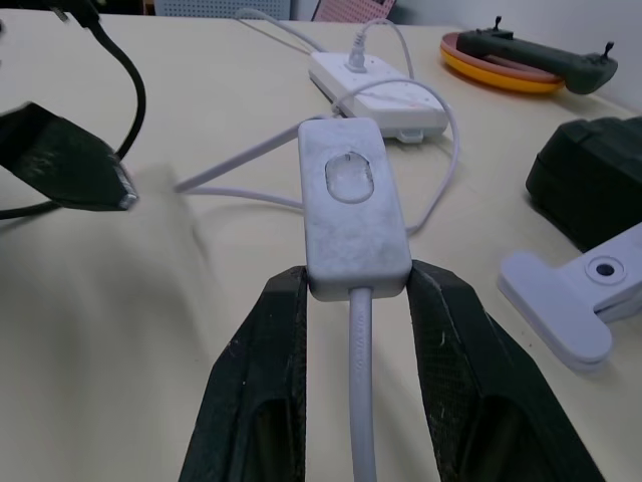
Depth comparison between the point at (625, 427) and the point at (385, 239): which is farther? The point at (625, 427)
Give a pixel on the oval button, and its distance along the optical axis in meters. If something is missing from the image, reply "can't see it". (348, 180), 0.105 m
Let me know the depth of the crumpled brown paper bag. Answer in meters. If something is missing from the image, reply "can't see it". can't see it
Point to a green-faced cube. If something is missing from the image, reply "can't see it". can't see it
